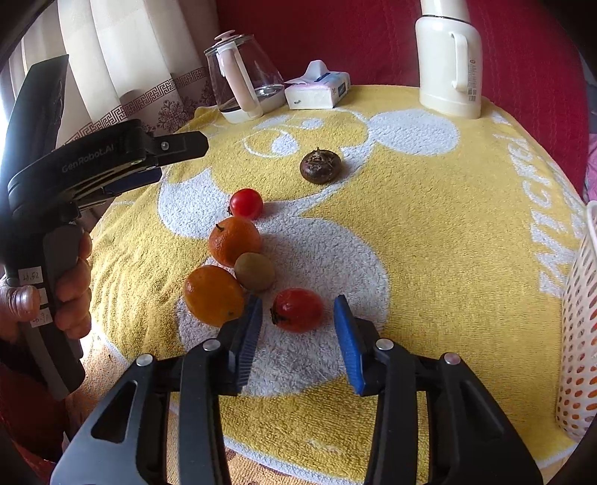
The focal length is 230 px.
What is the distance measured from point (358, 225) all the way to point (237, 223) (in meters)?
0.092

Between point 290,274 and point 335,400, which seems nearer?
point 335,400

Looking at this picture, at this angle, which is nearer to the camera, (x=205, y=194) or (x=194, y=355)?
(x=194, y=355)

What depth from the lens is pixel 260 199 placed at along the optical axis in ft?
0.668

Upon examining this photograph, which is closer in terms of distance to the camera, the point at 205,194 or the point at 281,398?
the point at 281,398

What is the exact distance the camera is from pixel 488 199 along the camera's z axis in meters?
0.157

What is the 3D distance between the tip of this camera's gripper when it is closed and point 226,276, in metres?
0.049

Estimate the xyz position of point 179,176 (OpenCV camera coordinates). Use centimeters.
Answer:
(-18.5, -10.9, 32.1)

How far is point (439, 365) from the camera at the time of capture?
0.064 m

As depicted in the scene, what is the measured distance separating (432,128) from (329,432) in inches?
13.66

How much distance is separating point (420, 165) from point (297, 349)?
0.689 ft

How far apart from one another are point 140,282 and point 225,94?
0.409 m

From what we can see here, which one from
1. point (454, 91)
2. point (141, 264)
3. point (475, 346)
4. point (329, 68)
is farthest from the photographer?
point (329, 68)

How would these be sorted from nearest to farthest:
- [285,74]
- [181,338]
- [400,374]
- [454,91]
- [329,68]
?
[400,374], [181,338], [454,91], [329,68], [285,74]

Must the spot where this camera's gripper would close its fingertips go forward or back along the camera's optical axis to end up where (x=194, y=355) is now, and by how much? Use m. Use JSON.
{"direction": "back", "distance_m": 0.060}

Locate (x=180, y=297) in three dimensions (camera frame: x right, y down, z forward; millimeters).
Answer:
(-94, 43, 167)

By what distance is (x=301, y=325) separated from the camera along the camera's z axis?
120mm

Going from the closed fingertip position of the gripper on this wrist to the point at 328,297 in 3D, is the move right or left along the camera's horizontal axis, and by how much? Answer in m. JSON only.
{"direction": "right", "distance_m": 0.020}

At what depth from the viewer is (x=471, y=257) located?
0.130m

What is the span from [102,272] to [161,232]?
10.3cm

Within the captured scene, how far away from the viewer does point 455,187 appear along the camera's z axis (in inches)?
6.89

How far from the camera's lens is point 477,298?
11.2cm

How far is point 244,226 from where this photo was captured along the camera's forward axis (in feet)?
0.533

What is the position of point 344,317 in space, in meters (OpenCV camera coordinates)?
(0.022, 0.033, 0.098)

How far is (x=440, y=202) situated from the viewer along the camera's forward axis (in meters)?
0.168

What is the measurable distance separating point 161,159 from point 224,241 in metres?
0.072

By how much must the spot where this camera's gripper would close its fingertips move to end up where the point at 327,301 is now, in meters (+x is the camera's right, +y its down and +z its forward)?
(0.019, -0.001, 0.012)
